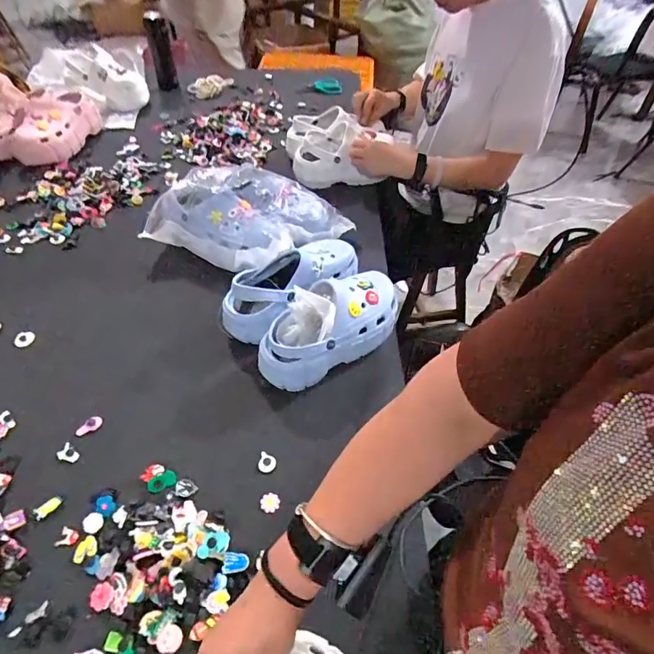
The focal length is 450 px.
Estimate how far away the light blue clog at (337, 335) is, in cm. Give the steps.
Endpoints: (257, 368), (394, 288)
Physical span ~ 25.1 cm
Span in the image = sqrt((394 - 257)**2 + (368 - 288)**2) = 159 px
Depth = focal length * physical span / span in the image = 450 * 25.1 / 159 = 71.0 cm
